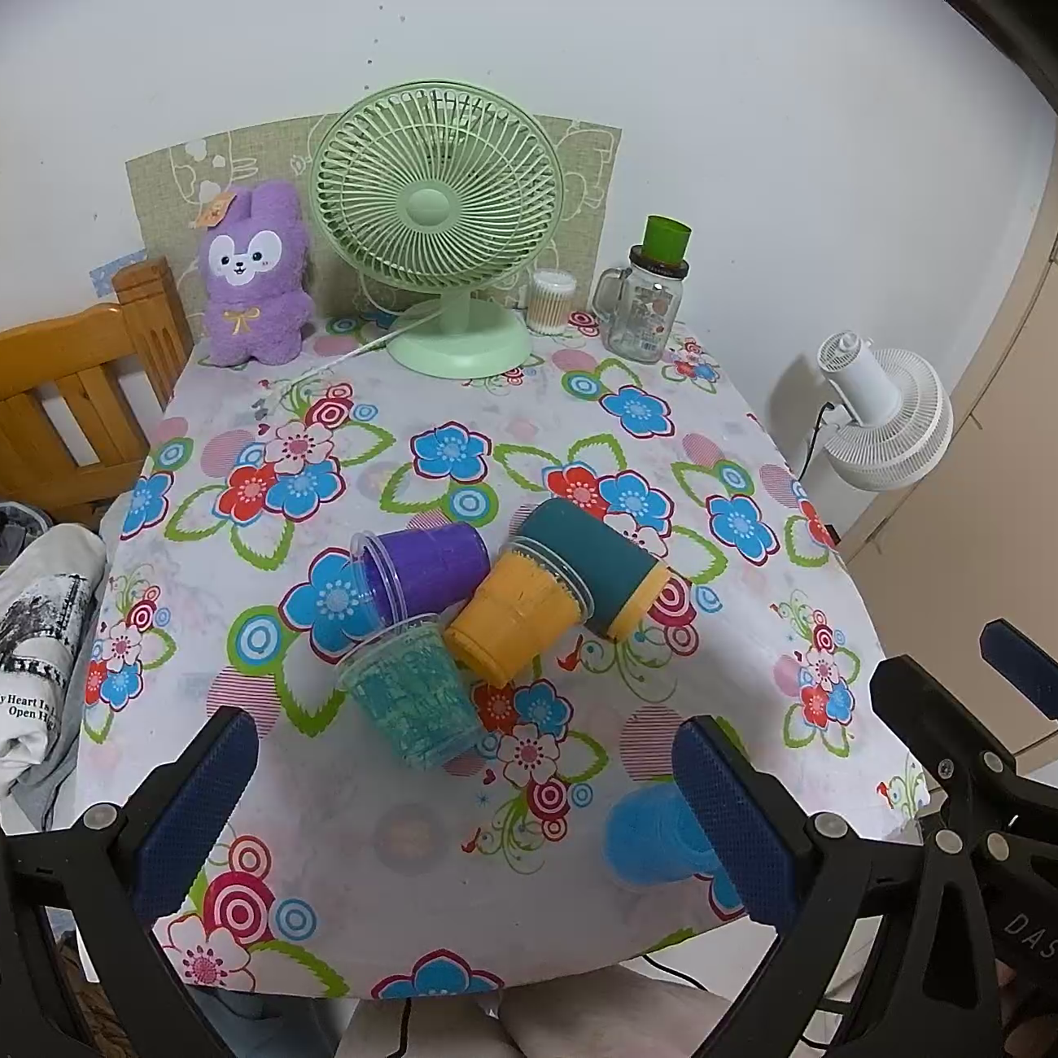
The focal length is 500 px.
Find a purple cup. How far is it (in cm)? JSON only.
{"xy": [429, 566], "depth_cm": 32.1}
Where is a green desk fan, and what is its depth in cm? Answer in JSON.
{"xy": [441, 220], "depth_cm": 33.8}
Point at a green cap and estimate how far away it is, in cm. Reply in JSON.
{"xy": [666, 242], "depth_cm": 44.1}
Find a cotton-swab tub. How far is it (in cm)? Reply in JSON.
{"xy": [553, 302], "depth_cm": 55.6}
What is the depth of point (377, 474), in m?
0.446
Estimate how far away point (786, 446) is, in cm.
94.6
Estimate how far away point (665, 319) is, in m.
0.514
